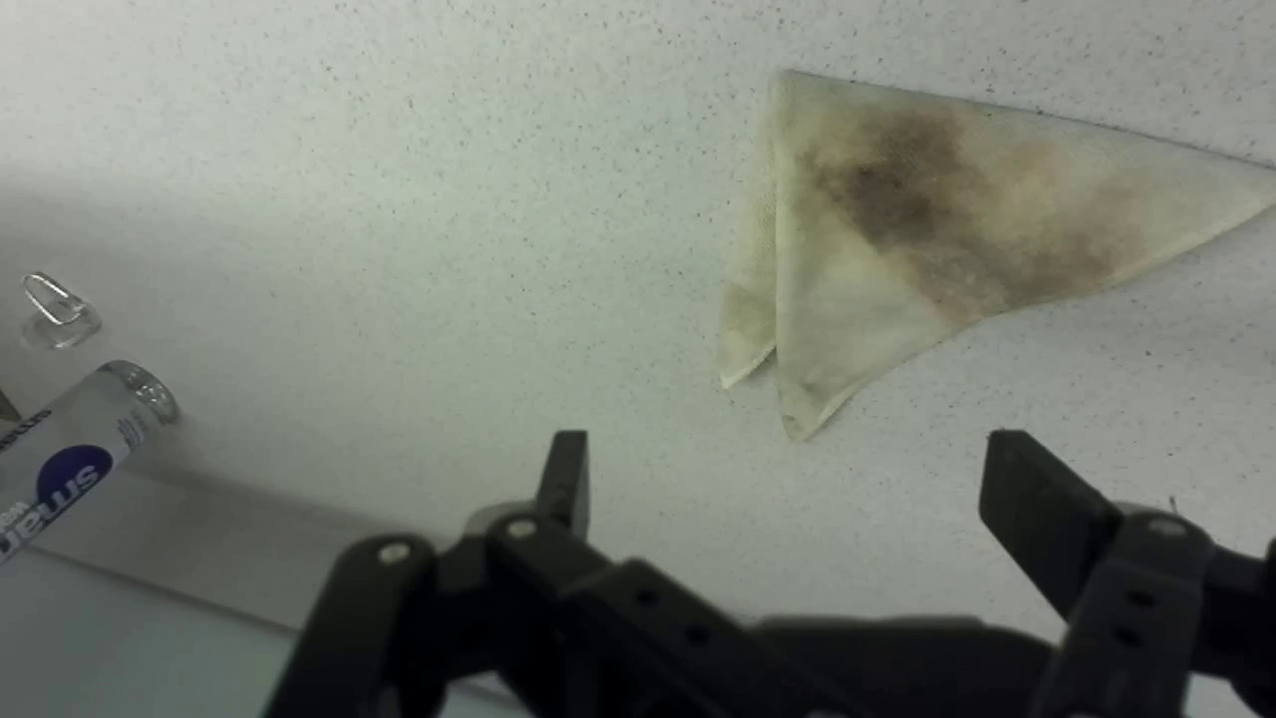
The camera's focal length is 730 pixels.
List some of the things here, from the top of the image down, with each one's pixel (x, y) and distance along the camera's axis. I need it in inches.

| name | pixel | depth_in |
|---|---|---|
| stained beige cloth | [884, 224] | 13.8 |
| clear plastic hook | [62, 320] | 25.9 |
| clear plastic water bottle | [62, 451] | 24.2 |

